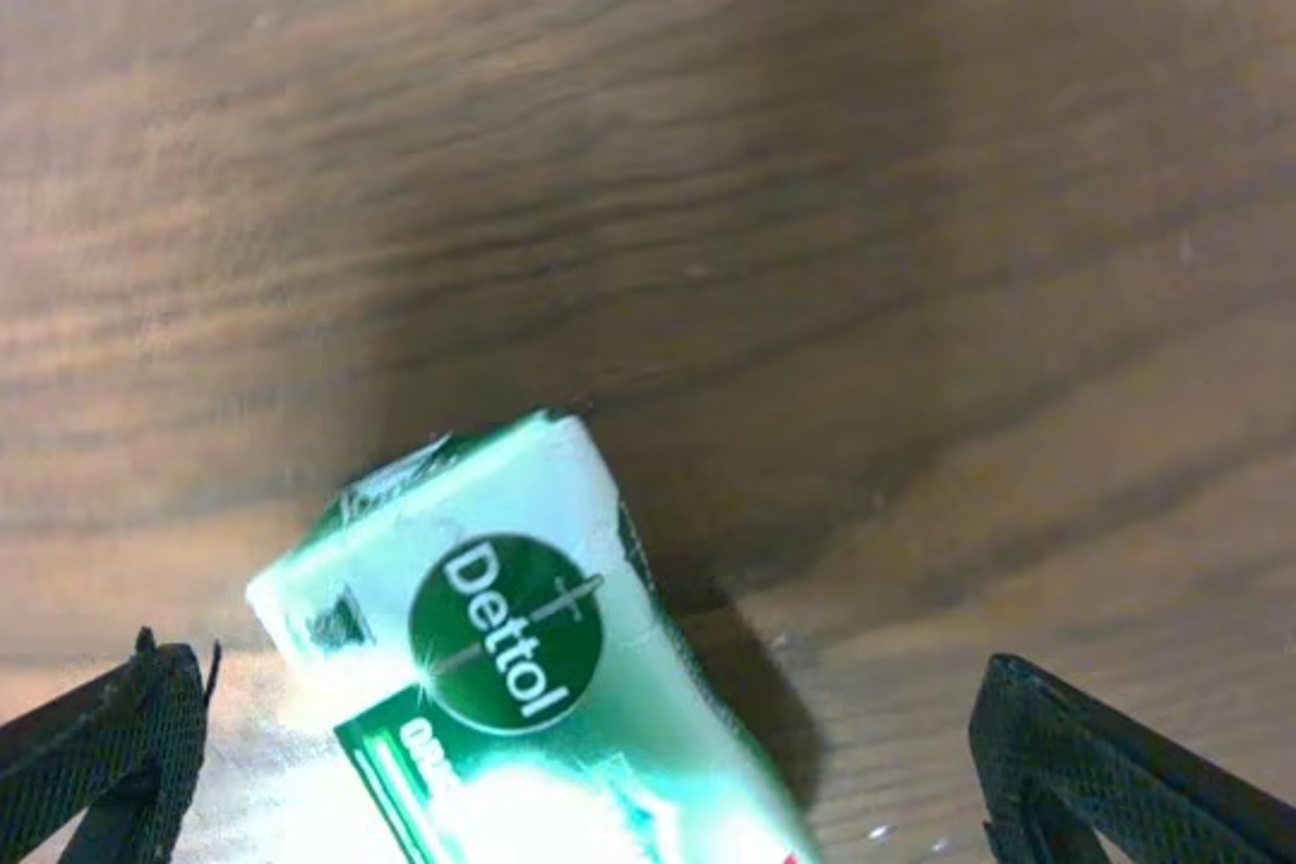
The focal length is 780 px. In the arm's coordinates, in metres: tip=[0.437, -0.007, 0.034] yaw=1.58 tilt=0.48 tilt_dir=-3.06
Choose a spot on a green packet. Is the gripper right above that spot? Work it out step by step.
Green packet: pixel (548, 745)
Going straight down, the gripper lands at: (588, 681)
Offset right in the picture ≈ -0.006 m
Offset up in the picture ≈ -0.009 m
Picture right, in the arm's axes = (cos(yaw), sin(yaw)) = (cos(1.58), sin(1.58)) = (-0.009, 1.000)
Picture up, in the arm's axes = (-sin(yaw), cos(yaw)) = (-1.000, -0.009)
Move = offset right × picture right + offset up × picture up = -0.006 × (-0.009, 1.000) + (-0.009) × (-1.000, -0.009) = (0.009, -0.006) m
Goal = tip + move = (0.437, -0.007) + (0.009, -0.006) = (0.446, -0.013) m
Distance to move = √(0.009² + (-0.006)²) = 0.011 m
Lined up (within 0.02 m)? 0.011 < 0.02, so yes
